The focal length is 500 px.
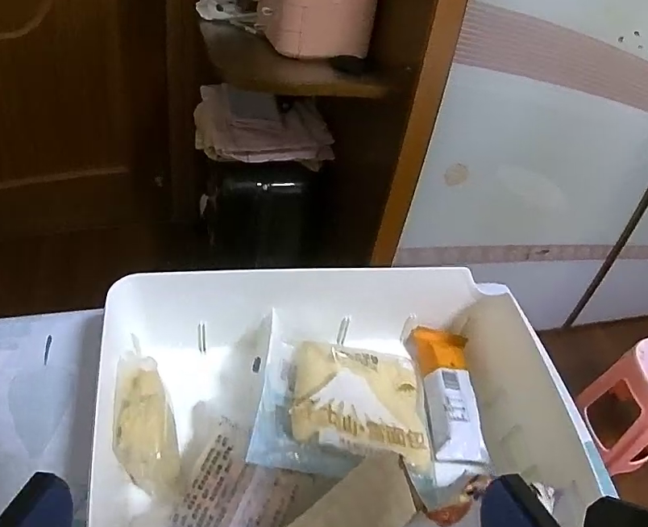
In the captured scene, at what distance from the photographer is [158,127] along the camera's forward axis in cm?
135.3

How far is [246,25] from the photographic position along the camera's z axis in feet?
3.288

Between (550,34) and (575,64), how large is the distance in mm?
97

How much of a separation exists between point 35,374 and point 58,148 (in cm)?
115.2

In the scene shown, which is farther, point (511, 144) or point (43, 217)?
point (43, 217)

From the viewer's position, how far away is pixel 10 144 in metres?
1.212

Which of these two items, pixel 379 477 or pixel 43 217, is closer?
pixel 379 477

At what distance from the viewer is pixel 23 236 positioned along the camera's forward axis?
1.395 metres

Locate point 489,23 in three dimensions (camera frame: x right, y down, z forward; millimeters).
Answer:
(278, -403, 722)

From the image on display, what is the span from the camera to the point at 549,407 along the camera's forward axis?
32.8 cm

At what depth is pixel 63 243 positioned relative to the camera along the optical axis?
1.398 metres

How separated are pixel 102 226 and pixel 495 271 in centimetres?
117.6

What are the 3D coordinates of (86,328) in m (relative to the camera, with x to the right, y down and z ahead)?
(-0.211, 0.053, 0.405)

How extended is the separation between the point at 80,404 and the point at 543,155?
0.963 metres

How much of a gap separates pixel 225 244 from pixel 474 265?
0.603 metres

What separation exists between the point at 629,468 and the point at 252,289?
124.4 centimetres

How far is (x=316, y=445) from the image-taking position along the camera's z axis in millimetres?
308

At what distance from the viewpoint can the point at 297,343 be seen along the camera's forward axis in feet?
1.281

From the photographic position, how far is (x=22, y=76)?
1.099 m

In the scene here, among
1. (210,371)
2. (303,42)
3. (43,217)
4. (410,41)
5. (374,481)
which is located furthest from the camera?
(43,217)

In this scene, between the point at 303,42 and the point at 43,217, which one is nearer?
the point at 303,42

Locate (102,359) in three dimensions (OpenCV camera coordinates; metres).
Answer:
(-0.138, 0.058, 0.284)

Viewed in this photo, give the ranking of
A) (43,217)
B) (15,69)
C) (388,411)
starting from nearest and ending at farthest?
(388,411) < (15,69) < (43,217)
